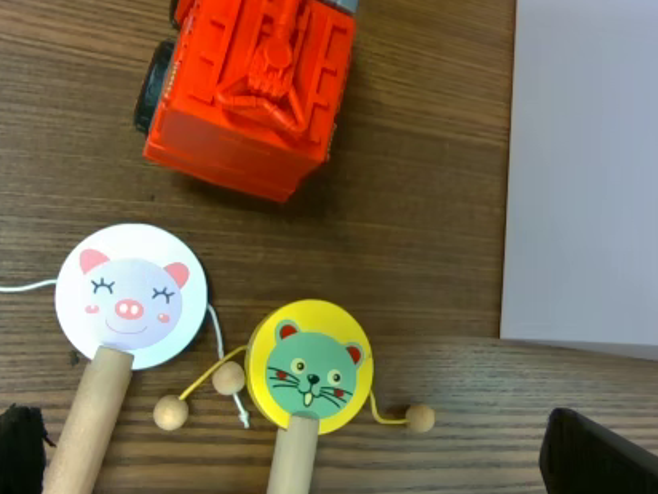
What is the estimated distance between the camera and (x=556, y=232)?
21.8 centimetres

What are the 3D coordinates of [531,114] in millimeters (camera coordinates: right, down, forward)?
(93, -61, 245)

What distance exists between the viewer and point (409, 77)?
0.780ft

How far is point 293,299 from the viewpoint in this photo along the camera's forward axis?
20.1 centimetres

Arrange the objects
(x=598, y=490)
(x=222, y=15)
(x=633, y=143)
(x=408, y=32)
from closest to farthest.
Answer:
(x=598, y=490) < (x=222, y=15) < (x=633, y=143) < (x=408, y=32)

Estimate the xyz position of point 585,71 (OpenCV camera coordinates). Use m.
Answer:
(0.105, -0.072, 0.218)

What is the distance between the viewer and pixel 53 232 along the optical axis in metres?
0.170

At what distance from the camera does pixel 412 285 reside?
0.224m

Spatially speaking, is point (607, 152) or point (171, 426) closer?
point (171, 426)

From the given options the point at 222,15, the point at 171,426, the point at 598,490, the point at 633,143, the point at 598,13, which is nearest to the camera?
the point at 598,490

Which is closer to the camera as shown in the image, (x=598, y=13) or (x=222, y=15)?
(x=222, y=15)

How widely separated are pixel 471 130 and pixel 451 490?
0.160 m

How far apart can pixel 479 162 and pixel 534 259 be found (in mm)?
52

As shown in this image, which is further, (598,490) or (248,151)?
(248,151)

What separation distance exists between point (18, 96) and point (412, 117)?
0.518 feet

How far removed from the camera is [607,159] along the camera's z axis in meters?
0.201

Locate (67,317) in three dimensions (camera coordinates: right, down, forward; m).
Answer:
(-0.084, 0.022, 0.160)

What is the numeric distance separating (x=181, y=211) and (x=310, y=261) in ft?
0.176

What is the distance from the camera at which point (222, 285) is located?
0.627 ft

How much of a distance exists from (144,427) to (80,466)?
0.026 metres

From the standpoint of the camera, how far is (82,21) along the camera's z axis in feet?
0.601

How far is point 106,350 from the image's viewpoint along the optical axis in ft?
0.527

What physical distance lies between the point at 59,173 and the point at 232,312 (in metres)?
0.078
